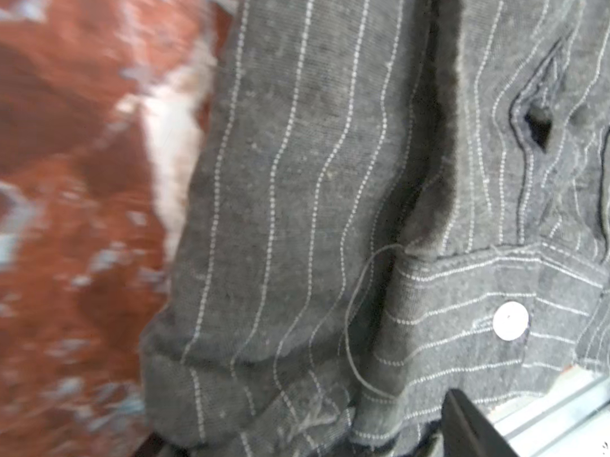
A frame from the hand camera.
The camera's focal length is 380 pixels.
Input: Along the tool's pointing axis, how far past the tip is the white button located at [511, 315]?
Output: About 2.9 cm
Input: Along the tool's pointing axis, how far past the tip is the pinstripe cloth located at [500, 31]?
Output: About 3.0 cm
Input: Horizontally speaking, is the white button located at [511, 315] right of the tool tip?
Output: Yes
Input: With respect to the gripper, is the pinstripe cloth located on the left or on the right?
Output: Right
